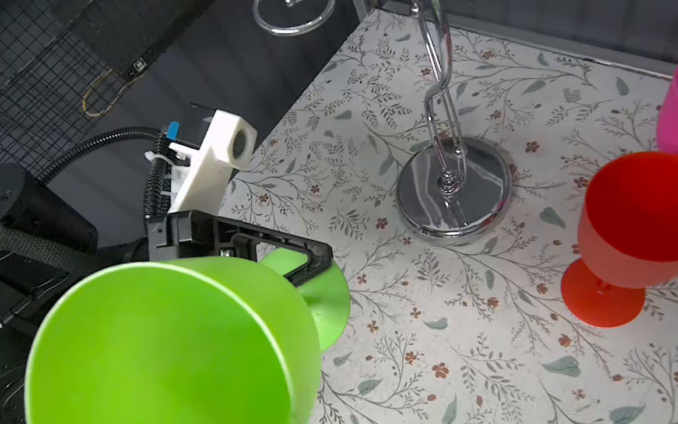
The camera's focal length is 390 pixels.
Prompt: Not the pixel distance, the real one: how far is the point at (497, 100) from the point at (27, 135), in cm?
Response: It's about 61.8 centimetres.

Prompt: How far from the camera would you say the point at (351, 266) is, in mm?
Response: 529 millimetres from the camera.

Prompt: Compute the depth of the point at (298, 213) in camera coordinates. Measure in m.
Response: Estimated at 0.603 metres.

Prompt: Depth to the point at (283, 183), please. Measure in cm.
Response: About 64.4 centimetres from the camera.

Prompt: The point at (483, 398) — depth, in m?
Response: Its depth is about 0.398 metres.

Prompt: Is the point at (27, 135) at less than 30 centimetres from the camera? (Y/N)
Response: N

